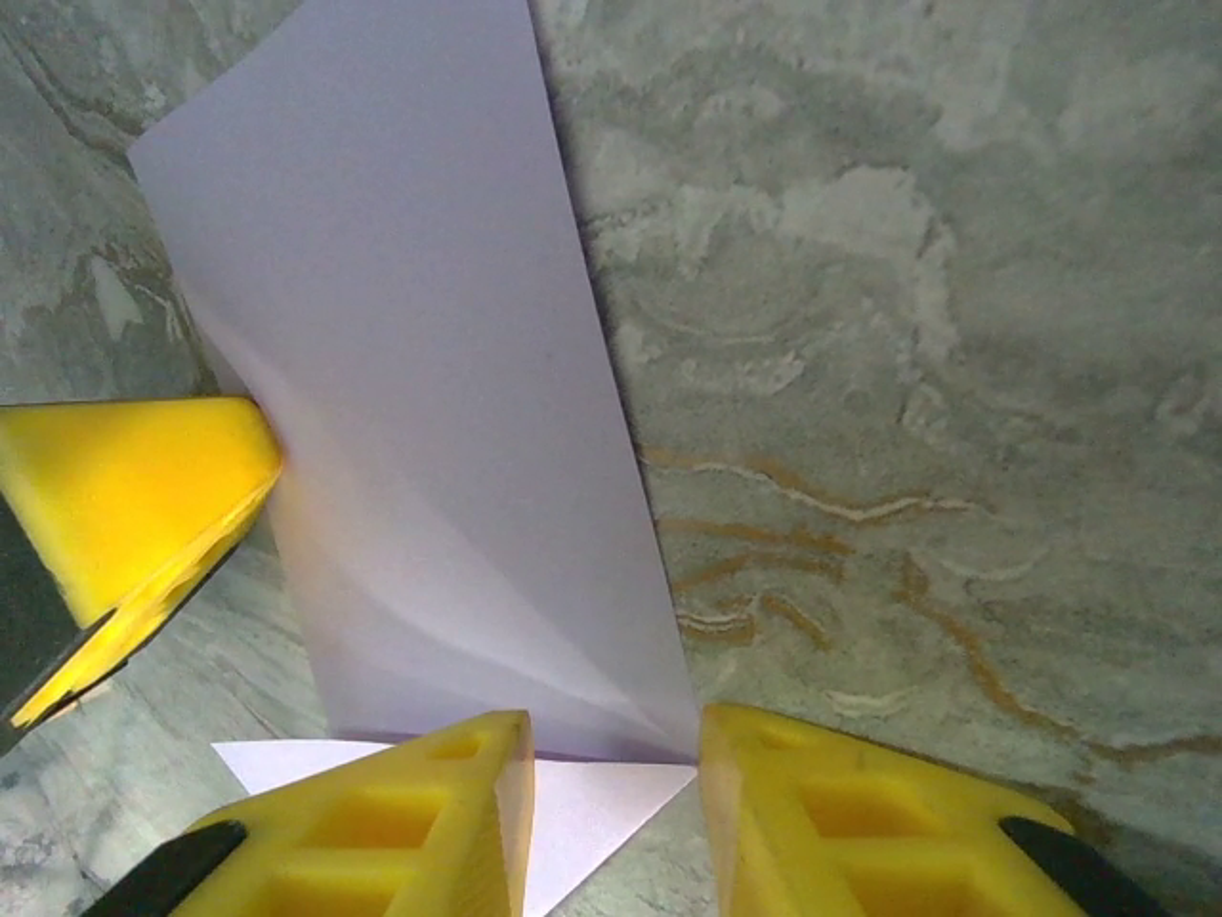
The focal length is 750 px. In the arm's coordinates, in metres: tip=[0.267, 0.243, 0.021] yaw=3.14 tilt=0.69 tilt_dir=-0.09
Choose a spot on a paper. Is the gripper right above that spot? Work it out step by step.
Paper: at (358, 195)
Spot straight below the gripper: (654, 712)
Offset right in the picture ≈ -0.047 m
Offset up in the picture ≈ 0.064 m
Picture right, in the arm's axes = (cos(yaw), sin(yaw)) = (cos(3.14), sin(3.14)) = (-1.000, 0.002)
Picture up, in the arm's axes = (-sin(yaw), cos(yaw)) = (-0.002, -1.000)
Move = offset right × picture right + offset up × picture up = -0.047 × (-1.000, 0.002) + 0.064 × (-0.002, -1.000) = (0.047, -0.064) m
Goal = tip + move = (0.267, 0.243) + (0.047, -0.064) = (0.314, 0.179) m
Length of the move = √(0.047² + (-0.064)²) = 0.079 m
Lined up (within 0.02 m)? 0.079 ≥ 0.02, so no
